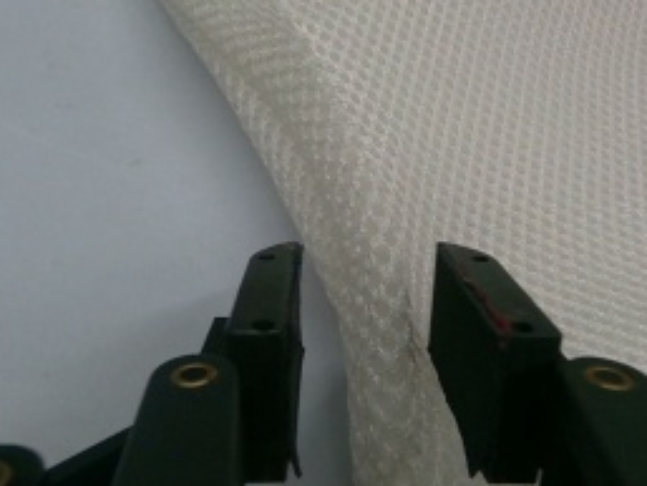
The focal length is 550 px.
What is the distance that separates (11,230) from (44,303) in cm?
2.6

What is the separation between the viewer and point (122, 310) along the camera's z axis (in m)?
0.136

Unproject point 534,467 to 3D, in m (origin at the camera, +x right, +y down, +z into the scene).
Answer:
(0.031, 0.032, 0.078)

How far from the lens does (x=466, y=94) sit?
0.168 meters

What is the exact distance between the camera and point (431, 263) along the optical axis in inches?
5.33

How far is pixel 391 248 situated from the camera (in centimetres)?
11.5

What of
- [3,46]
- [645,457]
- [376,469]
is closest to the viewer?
[645,457]

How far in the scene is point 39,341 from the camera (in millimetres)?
131

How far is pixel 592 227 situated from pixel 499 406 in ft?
0.300

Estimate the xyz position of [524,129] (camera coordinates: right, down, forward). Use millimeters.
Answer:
(61, -34, 166)

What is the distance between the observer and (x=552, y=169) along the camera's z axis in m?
0.161

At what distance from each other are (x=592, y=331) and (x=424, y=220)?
4.8 cm

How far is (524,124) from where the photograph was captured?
0.548ft

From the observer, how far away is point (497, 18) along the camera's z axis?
18.0cm

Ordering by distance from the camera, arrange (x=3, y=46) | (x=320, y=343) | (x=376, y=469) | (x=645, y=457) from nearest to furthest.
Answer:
(x=645, y=457)
(x=376, y=469)
(x=320, y=343)
(x=3, y=46)

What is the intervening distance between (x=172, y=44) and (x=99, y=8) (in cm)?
3.3

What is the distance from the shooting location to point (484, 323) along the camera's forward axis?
0.080 meters

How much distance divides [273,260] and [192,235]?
0.190 feet

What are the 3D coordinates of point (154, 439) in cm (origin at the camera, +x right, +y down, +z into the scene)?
(-1.9, 2.2, 5.9)

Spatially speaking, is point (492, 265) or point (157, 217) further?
point (157, 217)

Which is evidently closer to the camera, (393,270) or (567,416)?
(567,416)

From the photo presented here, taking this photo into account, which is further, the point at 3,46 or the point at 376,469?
the point at 3,46
